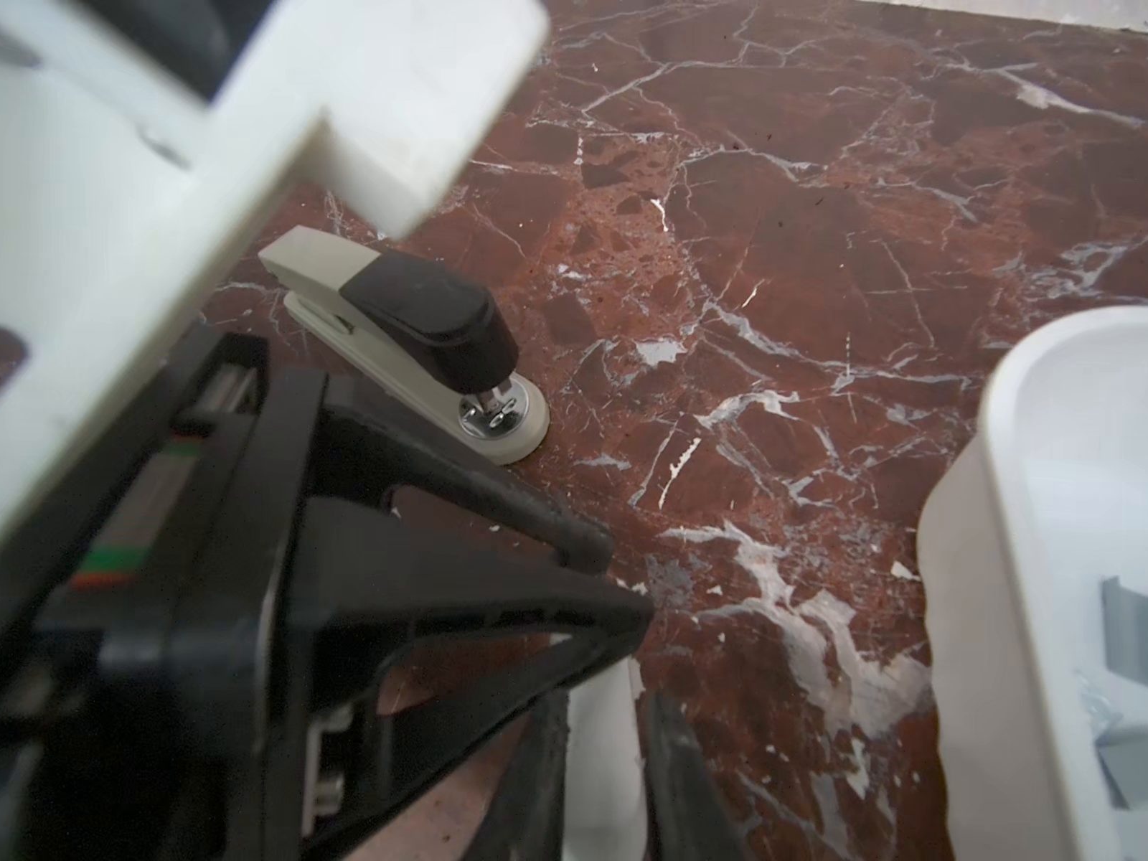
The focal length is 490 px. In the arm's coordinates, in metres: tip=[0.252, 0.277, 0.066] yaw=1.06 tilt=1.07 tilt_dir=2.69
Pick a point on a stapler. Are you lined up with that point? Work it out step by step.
Stapler: at (406, 328)
Spot straight below the gripper: (611, 733)
Gap right in the picture ≈ -0.060 m
Gap up in the picture ≈ 0.101 m
Picture right, in the arm's axes = (cos(yaw), sin(yaw)) = (cos(1.06), sin(1.06)) = (0.489, 0.872)
Picture up, in the arm's axes = (-sin(yaw), cos(yaw)) = (-0.872, 0.489)
Move = gap right · picture right + gap up · picture up = -0.060 · (0.489, 0.872) + 0.101 · (-0.872, 0.489) = (-0.117, -0.003) m
New position = tip + move = (0.252, 0.277) + (-0.117, -0.003) = (0.135, 0.274) m
Length of the move = √((-0.117)² + (-0.003)²) = 0.117 m
Lined up (within 0.02 m)? 0.117 ≥ 0.02, so no
